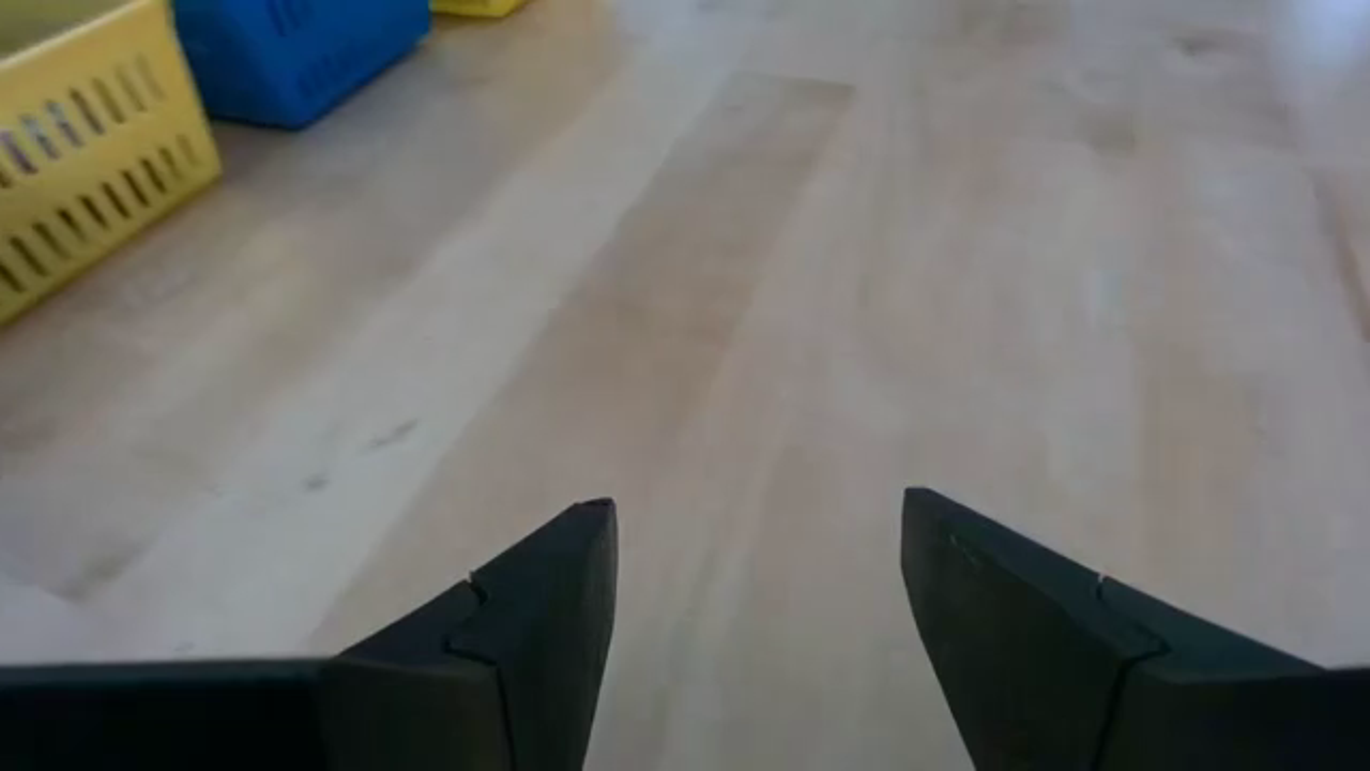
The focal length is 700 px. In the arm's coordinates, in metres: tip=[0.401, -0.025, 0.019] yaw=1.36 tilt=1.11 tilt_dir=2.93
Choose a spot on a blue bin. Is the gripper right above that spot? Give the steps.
Blue bin: at (283, 54)
Spot straight below the gripper: (748, 583)
Offset right in the image ≈ -0.149 m
Offset up in the image ≈ 0.184 m
Image right, in the arm's axes = (cos(yaw), sin(yaw)) = (cos(1.36), sin(1.36)) = (0.209, 0.978)
Image up, in the arm's axes = (-sin(yaw), cos(yaw)) = (-0.978, 0.209)
Move = offset right × image right + offset up × image up = -0.149 × (0.209, 0.978) + 0.184 × (-0.978, 0.209) = (-0.211, -0.107) m
New position = tip + move = (0.401, -0.025) + (-0.211, -0.107) = (0.190, -0.132) m
Distance to move = √((-0.211)² + (-0.107)²) = 0.237 m
Lined up (within 0.02 m)? 0.237 ≥ 0.02, so no
